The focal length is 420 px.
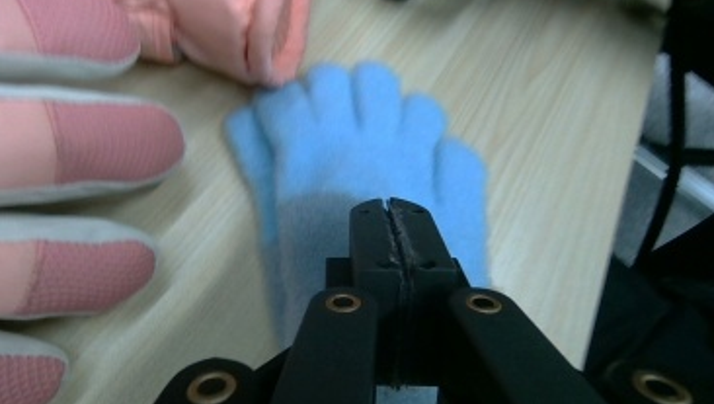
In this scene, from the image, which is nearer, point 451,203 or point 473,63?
point 451,203

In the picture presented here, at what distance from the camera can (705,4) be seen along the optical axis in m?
0.245

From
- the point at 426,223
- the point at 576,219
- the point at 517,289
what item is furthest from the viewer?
the point at 576,219

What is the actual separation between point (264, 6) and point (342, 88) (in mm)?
48

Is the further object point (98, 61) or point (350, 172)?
point (350, 172)

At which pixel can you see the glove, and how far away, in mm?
(365, 170), 142 mm

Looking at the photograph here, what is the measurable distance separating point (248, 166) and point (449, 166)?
75 mm

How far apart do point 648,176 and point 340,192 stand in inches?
54.77

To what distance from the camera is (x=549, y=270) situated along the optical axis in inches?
6.87

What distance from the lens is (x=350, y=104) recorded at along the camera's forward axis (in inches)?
6.37

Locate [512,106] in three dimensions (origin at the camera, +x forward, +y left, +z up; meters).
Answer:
(0.205, -0.075, 0.046)

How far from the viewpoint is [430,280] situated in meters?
0.079

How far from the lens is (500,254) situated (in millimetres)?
170

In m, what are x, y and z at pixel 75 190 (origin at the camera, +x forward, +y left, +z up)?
(0.107, 0.073, 0.003)

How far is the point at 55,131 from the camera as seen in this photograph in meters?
0.099

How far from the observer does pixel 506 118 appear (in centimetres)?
20.1

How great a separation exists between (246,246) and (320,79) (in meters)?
0.070

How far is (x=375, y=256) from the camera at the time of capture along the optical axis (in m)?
0.085
